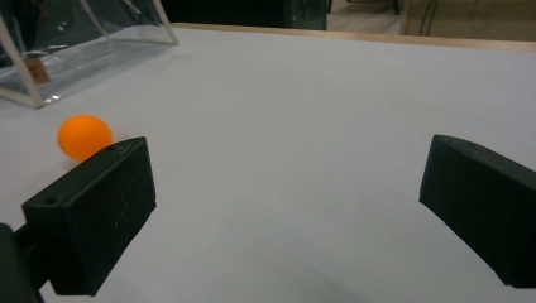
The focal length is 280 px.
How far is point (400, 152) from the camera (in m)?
0.204
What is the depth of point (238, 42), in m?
0.486
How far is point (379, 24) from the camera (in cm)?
221.4
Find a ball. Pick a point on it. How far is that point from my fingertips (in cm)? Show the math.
Where the fingertips would meet: at (289, 167), depth: about 11.2 cm
Ball: at (84, 135), depth: about 22.6 cm
Ahead = object depth - fingertip depth = 22.6 - 11.2 = 11.4 cm
Right of the fingertips: about -16.1 cm
Down from the fingertips: about -1.9 cm
Distance = sqrt(ahead^2 + right^2 + down^2) = sqrt(11.4^2 + (-16.1)^2 + (-1.9)^2) = 19.8 cm
